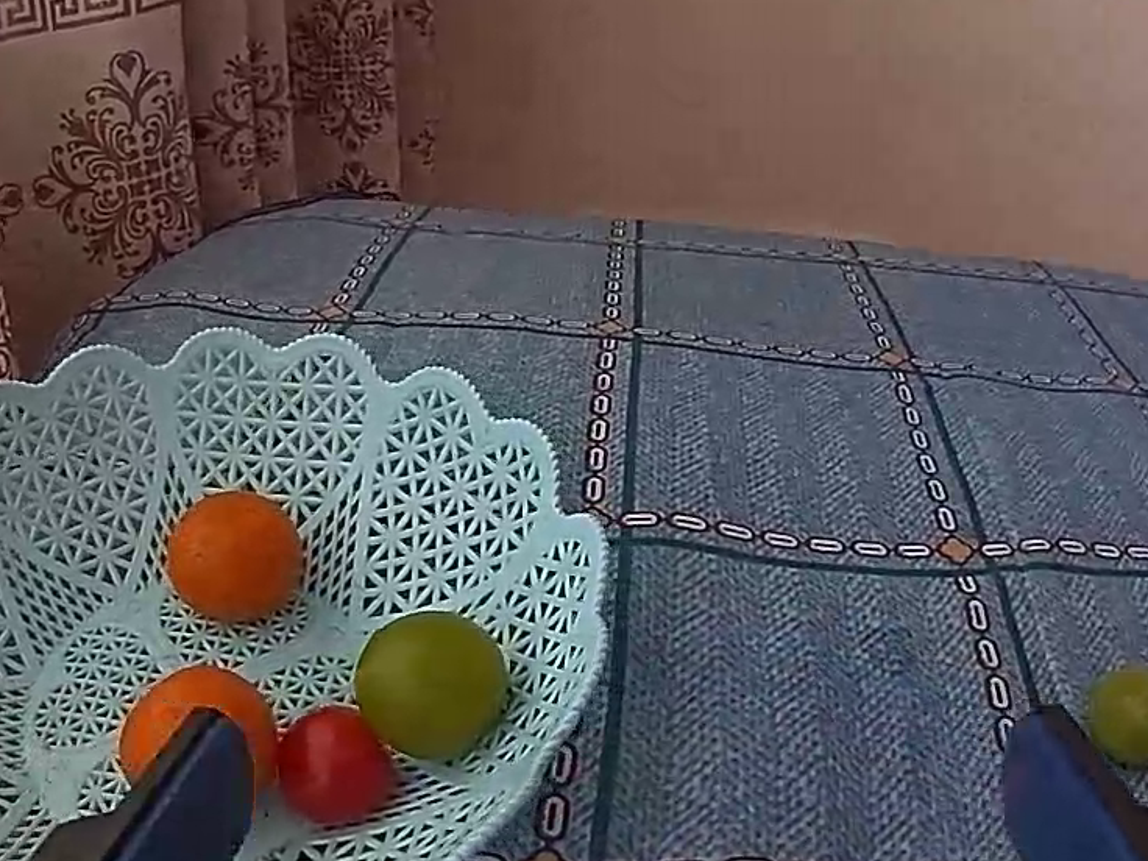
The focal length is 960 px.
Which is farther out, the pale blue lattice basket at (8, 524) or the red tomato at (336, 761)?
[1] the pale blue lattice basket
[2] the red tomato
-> 1
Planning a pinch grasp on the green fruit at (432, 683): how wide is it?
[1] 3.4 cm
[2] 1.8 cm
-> 1
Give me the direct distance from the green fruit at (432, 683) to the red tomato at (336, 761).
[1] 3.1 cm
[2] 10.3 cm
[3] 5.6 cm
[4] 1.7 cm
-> 1
